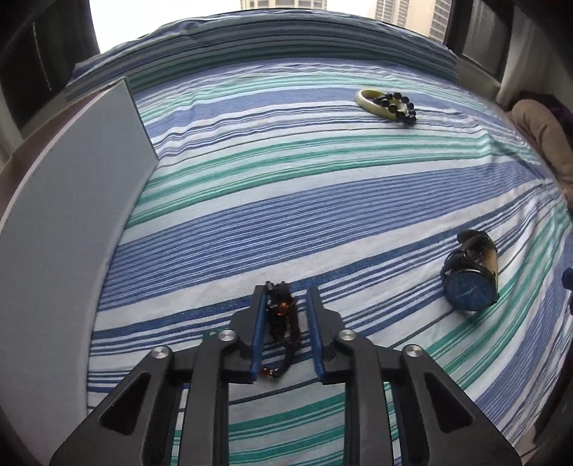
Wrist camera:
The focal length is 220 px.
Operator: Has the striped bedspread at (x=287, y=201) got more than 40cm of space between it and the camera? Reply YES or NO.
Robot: NO
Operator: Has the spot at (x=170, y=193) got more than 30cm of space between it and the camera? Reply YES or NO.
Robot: NO
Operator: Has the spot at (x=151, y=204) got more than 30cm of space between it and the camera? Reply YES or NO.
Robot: NO
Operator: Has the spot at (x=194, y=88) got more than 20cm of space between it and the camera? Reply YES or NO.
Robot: YES
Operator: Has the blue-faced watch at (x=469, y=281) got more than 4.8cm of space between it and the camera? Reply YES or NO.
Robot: YES
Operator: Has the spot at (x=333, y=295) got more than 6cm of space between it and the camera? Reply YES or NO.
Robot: YES
